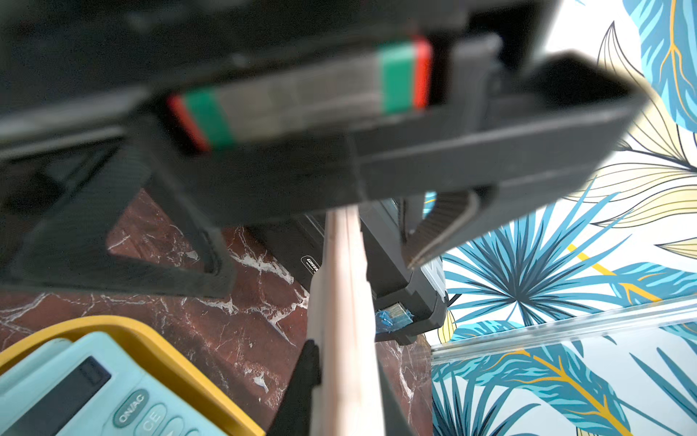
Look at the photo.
Q: Please tell me the depth of the tray seen at (151, 339) as seen from the camera. In centimeters, please. No need to be exact. Don't use digits.
A: eighteen centimetres
Q: dist point (585, 365) to the light blue calculator seen at (57, 396) (centimeters)? No need to be exact. Don't use digits.
A: eighty-six centimetres
Q: What's the range from the camera to point (591, 27) (centimeters)? No need to be exact. Don't use digits.
A: forty-two centimetres
Q: So how far is point (613, 292) from the tray seen at (151, 339) (centimeters)? No need to be exact. Don't use digits.
A: eighty-eight centimetres
Q: what is distance of the light blue calculator seen at (57, 396) to the camera
In centimeters, please. No need to be exact. Don't use digits.
A: twelve centimetres
Q: Which is the more distant of point (452, 401) and point (585, 365)?
A: point (452, 401)
Q: Say how far point (175, 403) is from point (497, 402). In centimeters, please. No need to be exact. Don't use digits.
A: seventy-three centimetres
Q: In terms of distance from the camera, by what margin does point (497, 402) exceed point (175, 403) (centimeters)? No need to be exact. Don't use digits.
A: forty-four centimetres
